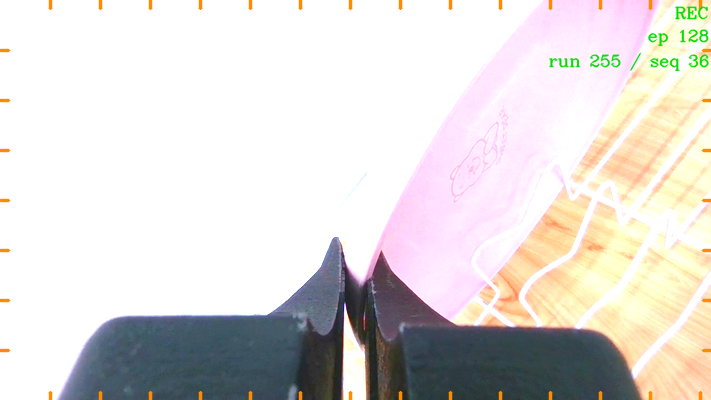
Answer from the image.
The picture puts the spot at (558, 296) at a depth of 261 millimetres.
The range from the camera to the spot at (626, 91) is 290 millimetres.
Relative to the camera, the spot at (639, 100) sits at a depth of 283 millimetres.
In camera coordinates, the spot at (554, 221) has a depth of 281 millimetres.
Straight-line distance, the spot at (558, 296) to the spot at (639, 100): 169 millimetres.
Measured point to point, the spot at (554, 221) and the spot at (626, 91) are 124 millimetres apart.
